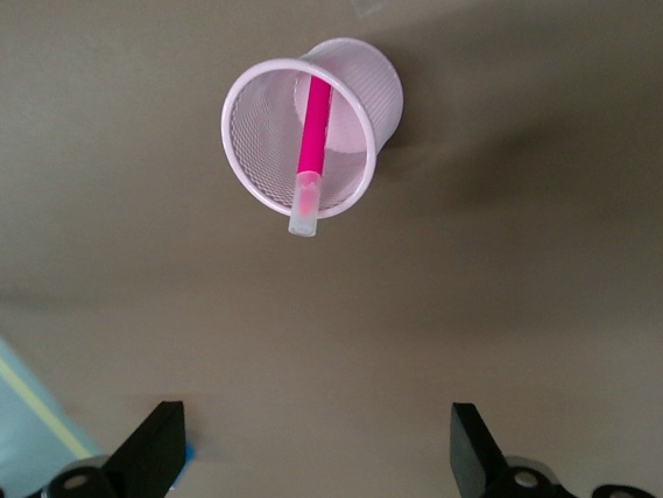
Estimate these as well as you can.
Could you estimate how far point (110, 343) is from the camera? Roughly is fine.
Approximately 60 cm.
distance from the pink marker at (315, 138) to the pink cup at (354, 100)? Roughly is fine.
My estimate is 6 cm.
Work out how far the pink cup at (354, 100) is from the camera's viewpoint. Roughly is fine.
About 21 cm from the camera.
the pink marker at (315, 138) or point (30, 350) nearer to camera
Pretty sure it's the pink marker at (315, 138).
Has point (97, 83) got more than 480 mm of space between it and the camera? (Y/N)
N.
